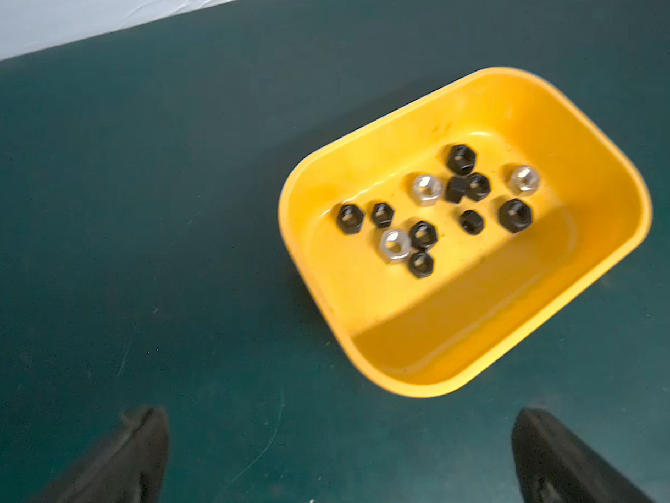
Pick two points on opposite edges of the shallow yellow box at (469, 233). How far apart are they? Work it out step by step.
Real size ≈ 16.3 cm
Endpoints: (381, 118), (539, 324)
Size in pixels = √((539 - 381)² + (324 - 118)²) = 260 px
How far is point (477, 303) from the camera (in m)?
0.281
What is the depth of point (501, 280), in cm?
29.0
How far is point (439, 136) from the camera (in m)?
0.329
